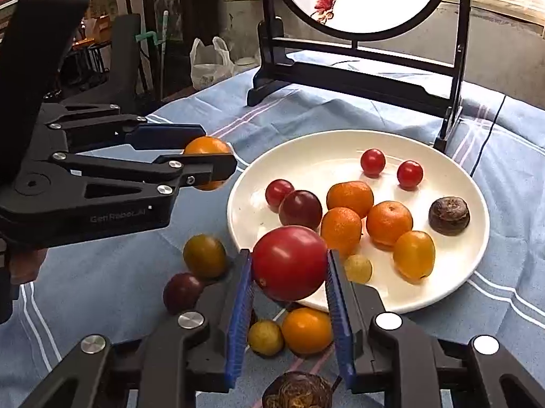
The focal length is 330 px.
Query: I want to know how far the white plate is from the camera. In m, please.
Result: 0.396
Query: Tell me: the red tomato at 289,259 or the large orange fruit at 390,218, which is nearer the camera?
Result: red tomato
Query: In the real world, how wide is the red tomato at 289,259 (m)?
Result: 0.027
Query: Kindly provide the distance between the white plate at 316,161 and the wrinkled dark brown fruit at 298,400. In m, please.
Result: 0.278
